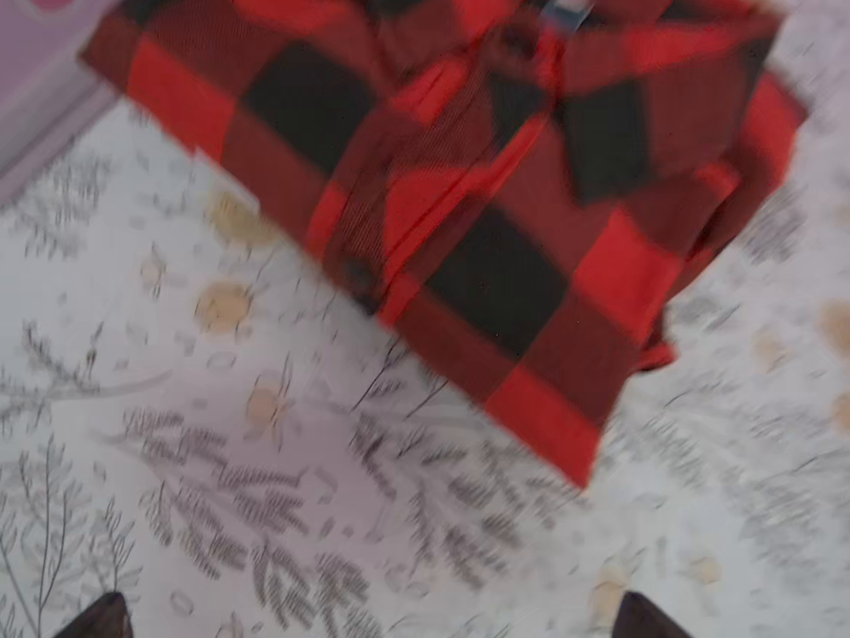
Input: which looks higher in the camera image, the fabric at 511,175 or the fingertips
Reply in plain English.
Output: In the camera image, the fabric at 511,175 appears higher than the fingertips.
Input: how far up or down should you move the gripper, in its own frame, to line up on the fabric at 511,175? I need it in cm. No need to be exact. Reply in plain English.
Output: 6 centimetres up in the tool frame.
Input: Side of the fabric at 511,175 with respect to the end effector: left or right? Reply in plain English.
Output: Right for the fabric at 511,175.
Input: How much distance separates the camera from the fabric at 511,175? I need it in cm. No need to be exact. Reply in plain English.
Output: 17 centimetres from the camera.
